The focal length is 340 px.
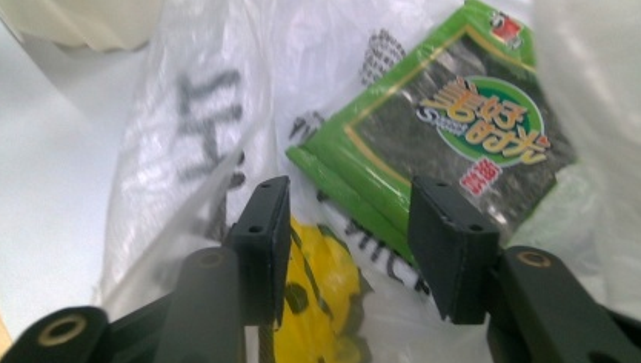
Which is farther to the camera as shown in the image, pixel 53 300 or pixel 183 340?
pixel 53 300

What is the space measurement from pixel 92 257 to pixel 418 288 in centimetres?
15.4

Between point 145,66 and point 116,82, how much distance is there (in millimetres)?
24

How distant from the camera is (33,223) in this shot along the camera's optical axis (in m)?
0.172

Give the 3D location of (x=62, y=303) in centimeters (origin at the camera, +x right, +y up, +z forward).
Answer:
(-12.0, -5.7, 15.4)

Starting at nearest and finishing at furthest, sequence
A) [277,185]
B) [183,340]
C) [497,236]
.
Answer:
[183,340]
[497,236]
[277,185]

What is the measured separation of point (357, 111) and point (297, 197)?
0.051m

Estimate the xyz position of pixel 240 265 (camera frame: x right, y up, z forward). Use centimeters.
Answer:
(-1.6, -1.7, 6.8)

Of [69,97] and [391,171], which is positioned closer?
[391,171]

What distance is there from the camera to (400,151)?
151mm

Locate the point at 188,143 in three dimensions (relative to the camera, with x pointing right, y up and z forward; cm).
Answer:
(-7.0, 2.0, 17.8)

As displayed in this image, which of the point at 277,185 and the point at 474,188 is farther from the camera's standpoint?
the point at 474,188

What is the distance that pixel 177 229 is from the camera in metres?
0.158

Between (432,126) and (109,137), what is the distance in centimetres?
17.9

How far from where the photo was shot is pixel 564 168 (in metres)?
0.144

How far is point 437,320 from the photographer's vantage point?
0.131 metres

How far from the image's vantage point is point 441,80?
0.168m

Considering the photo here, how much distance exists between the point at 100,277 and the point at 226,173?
77 mm

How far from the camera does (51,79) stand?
8.50 inches

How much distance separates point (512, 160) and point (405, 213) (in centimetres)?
5.6

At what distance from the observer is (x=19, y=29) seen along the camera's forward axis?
0.196 meters

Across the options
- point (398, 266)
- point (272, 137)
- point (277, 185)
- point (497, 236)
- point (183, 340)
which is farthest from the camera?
point (272, 137)

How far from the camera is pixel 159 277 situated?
146 mm
